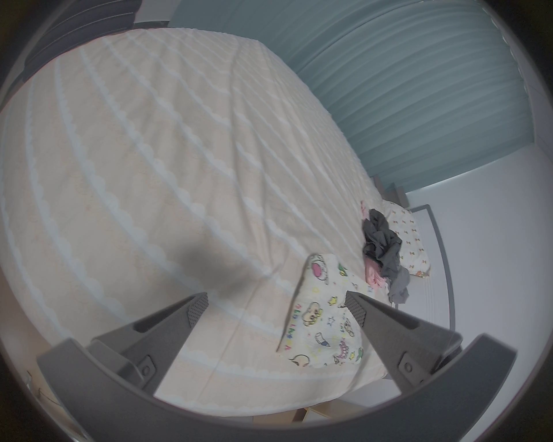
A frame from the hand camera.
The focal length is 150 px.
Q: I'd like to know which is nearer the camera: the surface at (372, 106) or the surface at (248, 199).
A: the surface at (248, 199)
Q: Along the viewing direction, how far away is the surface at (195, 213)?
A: 18.6 centimeters
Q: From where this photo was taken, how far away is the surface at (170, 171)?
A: 17.2 centimeters
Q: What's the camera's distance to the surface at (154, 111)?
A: 16.5 centimeters
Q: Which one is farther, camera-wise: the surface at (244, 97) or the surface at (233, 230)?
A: the surface at (244, 97)
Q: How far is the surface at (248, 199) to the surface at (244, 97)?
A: 30.5 centimeters
